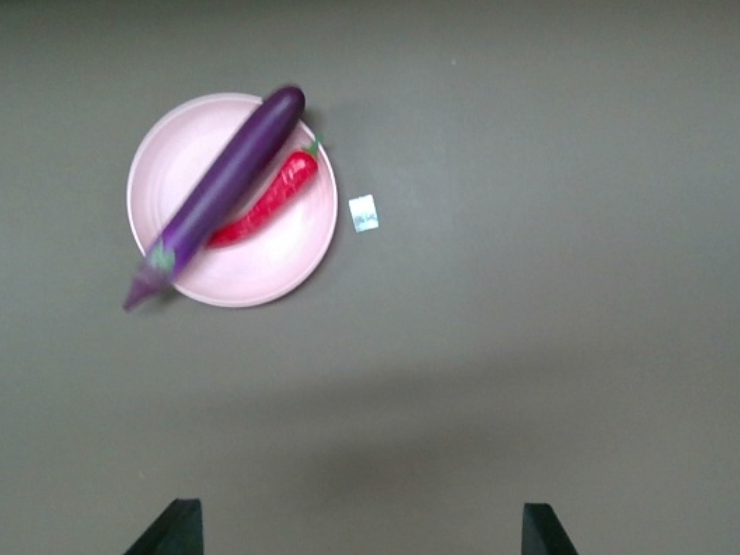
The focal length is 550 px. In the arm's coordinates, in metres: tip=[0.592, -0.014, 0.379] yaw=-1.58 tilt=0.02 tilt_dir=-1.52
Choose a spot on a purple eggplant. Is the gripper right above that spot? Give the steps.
Purple eggplant: at (259, 139)
Spot straight below the gripper: (384, 336)
Offset right in the picture ≈ -0.106 m
Offset up in the picture ≈ 0.187 m
Picture right, in the arm's axes = (cos(yaw), sin(yaw)) = (cos(-1.58), sin(-1.58)) = (-0.009, -1.000)
Picture up, in the arm's axes = (-sin(yaw), cos(yaw)) = (1.000, -0.009)
Move = offset right × picture right + offset up × picture up = -0.106 × (-0.009, -1.000) + 0.187 × (1.000, -0.009) = (0.188, 0.104) m
Goal = tip + move = (0.592, -0.014) + (0.188, 0.104) = (0.780, 0.090) m
Distance to move = √(0.188² + 0.104²) = 0.215 m
Lined up (within 0.02 m)? 0.215 ≥ 0.02, so no
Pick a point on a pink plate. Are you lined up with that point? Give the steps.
Pink plate: at (252, 272)
Spot straight below the gripper: (384, 336)
Offset right in the picture ≈ -0.128 m
Offset up in the picture ≈ 0.068 m
Picture right, in the arm's axes = (cos(yaw), sin(yaw)) = (cos(-1.58), sin(-1.58)) = (-0.009, -1.000)
Picture up, in the arm's axes = (-sin(yaw), cos(yaw)) = (1.000, -0.009)
Move = offset right × picture right + offset up × picture up = -0.128 × (-0.009, -1.000) + 0.068 × (1.000, -0.009) = (0.069, 0.127) m
Goal = tip + move = (0.592, -0.014) + (0.069, 0.127) = (0.661, 0.113) m
Distance to move = √(0.069² + 0.127²) = 0.145 m
Lined up (within 0.02 m)? 0.145 ≥ 0.02, so no
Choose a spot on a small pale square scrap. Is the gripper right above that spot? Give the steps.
Small pale square scrap: at (362, 206)
Spot straight below the gripper: (384, 336)
Offset right in the picture ≈ -0.018 m
Offset up in the picture ≈ 0.130 m
Picture right, in the arm's axes = (cos(yaw), sin(yaw)) = (cos(-1.58), sin(-1.58)) = (-0.009, -1.000)
Picture up, in the arm's axes = (-sin(yaw), cos(yaw)) = (1.000, -0.009)
Move = offset right × picture right + offset up × picture up = -0.018 × (-0.009, -1.000) + 0.130 × (1.000, -0.009) = (0.130, 0.017) m
Goal = tip + move = (0.592, -0.014) + (0.130, 0.017) = (0.722, 0.003) m
Distance to move = √(0.130² + 0.017²) = 0.131 m
Lined up (within 0.02 m)? 0.131 ≥ 0.02, so no
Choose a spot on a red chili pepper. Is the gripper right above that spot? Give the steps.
Red chili pepper: at (300, 167)
Spot straight below the gripper: (384, 336)
Offset right in the picture ≈ -0.074 m
Offset up in the picture ≈ 0.164 m
Picture right, in the arm's axes = (cos(yaw), sin(yaw)) = (cos(-1.58), sin(-1.58)) = (-0.009, -1.000)
Picture up, in the arm's axes = (-sin(yaw), cos(yaw)) = (1.000, -0.009)
Move = offset right × picture right + offset up × picture up = -0.074 × (-0.009, -1.000) + 0.164 × (1.000, -0.009) = (0.165, 0.073) m
Goal = tip + move = (0.592, -0.014) + (0.165, 0.073) = (0.757, 0.059) m
Distance to move = √(0.165² + 0.073²) = 0.180 m
Lined up (within 0.02 m)? 0.180 ≥ 0.02, so no
